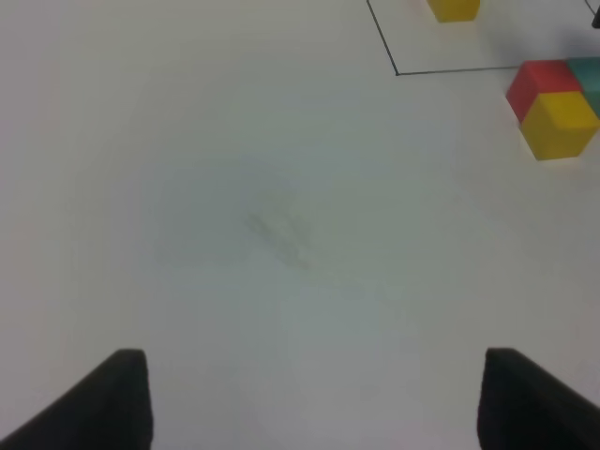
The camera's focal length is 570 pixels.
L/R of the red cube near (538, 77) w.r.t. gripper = right
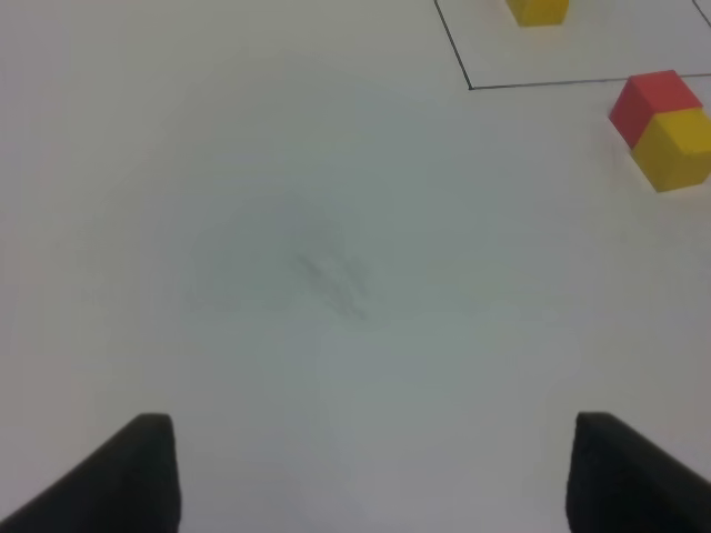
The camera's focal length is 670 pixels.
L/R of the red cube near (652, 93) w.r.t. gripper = right
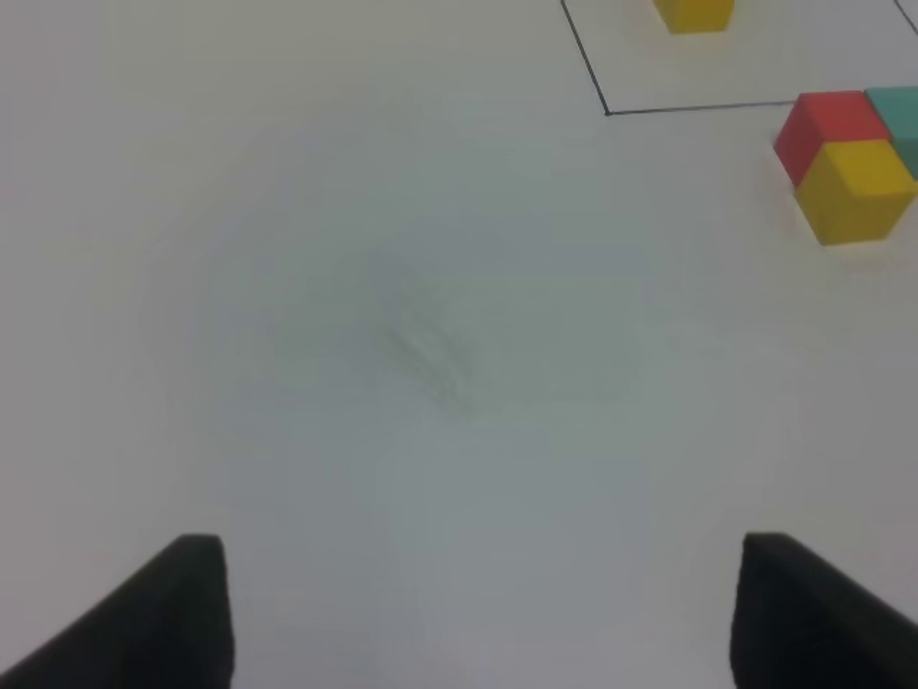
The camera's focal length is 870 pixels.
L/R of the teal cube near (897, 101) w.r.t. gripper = right
